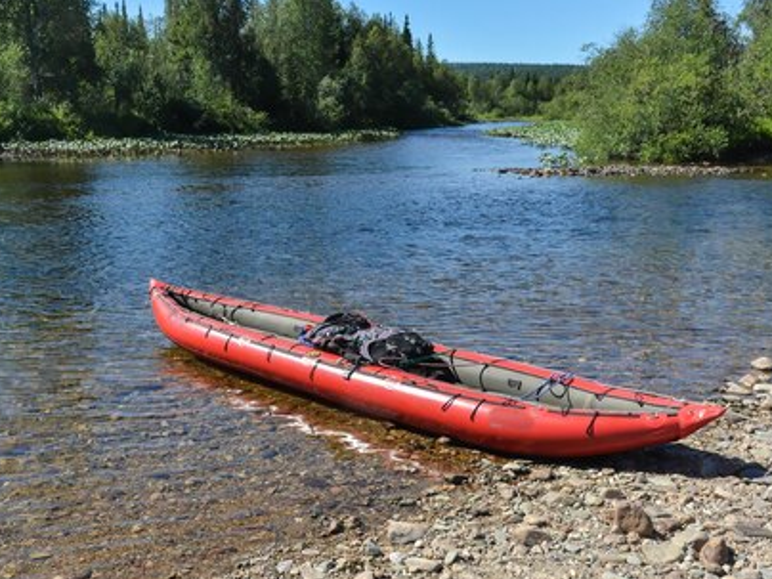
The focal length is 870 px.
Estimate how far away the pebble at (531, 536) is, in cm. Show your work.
Endpoints: (513, 533), (549, 539)
Real span ~ 29.2 cm
Apparent span = sqrt((549 - 513)**2 + (539 - 533)**2) = 36 px
Depth = focal length * real span / apparent span = 870 * 29.2 / 36 = 705.7 cm
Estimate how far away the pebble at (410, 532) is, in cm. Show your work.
Endpoints: (386, 530), (427, 532)
Real span ~ 34.4 cm
Apparent span = sqrt((427 - 386)**2 + (532 - 530)**2) = 41 px
Depth = focal length * real span / apparent span = 870 * 34.4 / 41 = 730.0 cm
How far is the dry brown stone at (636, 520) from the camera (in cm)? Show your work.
Endpoints: (612, 521), (652, 521)
Real span ~ 32.8 cm
Apparent span = 652 - 612 = 40 px
Depth = focal length * real span / apparent span = 870 * 32.8 / 40 = 713.4 cm
